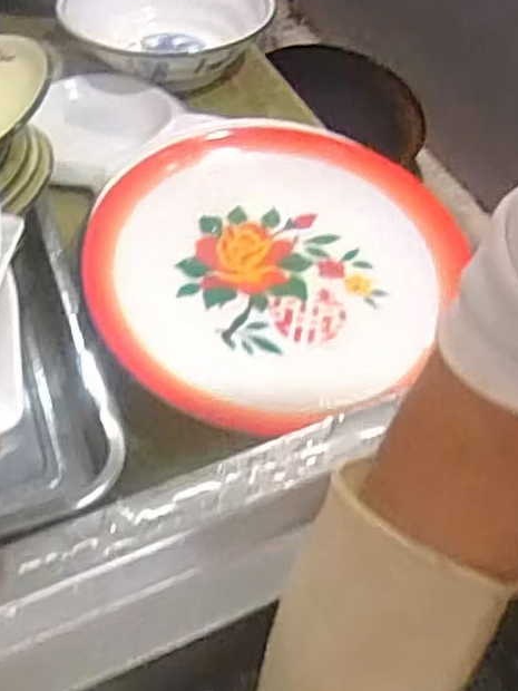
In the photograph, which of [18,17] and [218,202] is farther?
[18,17]

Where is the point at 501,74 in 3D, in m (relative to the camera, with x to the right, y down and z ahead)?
(0.587, -0.659, 1.830)

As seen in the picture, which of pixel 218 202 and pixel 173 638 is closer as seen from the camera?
pixel 173 638

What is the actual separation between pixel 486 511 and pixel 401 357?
215 mm

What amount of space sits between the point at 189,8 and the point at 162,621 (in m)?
0.702

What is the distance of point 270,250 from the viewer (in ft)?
1.912

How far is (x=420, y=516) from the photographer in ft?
1.041

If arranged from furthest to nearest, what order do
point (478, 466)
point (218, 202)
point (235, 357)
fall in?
point (218, 202) → point (235, 357) → point (478, 466)

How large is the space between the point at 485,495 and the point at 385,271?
28.2cm

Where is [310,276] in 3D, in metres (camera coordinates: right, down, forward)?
(0.037, -0.053, 0.571)

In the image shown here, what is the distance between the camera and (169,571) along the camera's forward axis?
0.401m

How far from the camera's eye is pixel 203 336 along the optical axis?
1.742ft

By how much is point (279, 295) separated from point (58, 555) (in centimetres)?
23.9

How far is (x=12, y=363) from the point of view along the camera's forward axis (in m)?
0.422

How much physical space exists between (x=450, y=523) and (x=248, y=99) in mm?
582

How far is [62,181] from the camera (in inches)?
26.29

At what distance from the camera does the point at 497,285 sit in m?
0.282

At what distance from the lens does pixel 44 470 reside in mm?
506

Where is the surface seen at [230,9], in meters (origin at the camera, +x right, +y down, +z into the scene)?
(-0.033, -0.395, 0.860)

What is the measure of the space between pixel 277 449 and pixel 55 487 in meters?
0.154

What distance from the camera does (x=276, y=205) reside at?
603 mm

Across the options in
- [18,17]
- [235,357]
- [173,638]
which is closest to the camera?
[173,638]

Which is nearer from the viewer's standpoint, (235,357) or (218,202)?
(235,357)
